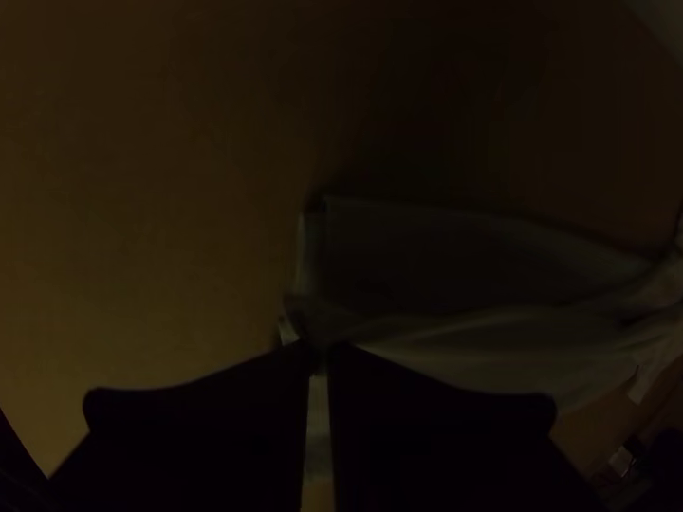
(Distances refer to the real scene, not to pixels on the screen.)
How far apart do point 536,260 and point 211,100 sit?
0.603ft

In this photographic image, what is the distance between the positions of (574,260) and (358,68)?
0.164 meters

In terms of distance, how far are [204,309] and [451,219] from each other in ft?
0.425

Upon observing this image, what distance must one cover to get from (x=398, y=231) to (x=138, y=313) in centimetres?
14.0

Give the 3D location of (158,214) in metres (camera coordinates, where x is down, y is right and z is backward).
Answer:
(-0.020, -0.086, -0.137)

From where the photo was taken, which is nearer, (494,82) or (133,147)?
(133,147)

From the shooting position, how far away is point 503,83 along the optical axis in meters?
0.146

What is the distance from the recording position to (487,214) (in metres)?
0.156

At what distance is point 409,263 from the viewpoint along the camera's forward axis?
0.478 feet

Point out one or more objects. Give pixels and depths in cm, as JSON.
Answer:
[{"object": "fabric", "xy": [473, 345], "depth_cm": 15.5}]

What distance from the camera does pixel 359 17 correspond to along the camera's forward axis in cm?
12.5

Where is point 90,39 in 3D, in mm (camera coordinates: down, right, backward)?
(-112, -124, -100)

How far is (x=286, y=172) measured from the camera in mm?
143

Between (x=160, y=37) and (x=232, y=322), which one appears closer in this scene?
(x=160, y=37)

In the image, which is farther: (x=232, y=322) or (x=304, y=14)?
(x=232, y=322)

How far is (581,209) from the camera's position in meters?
0.179

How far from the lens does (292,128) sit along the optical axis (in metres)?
0.137

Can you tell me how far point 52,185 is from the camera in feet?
0.391
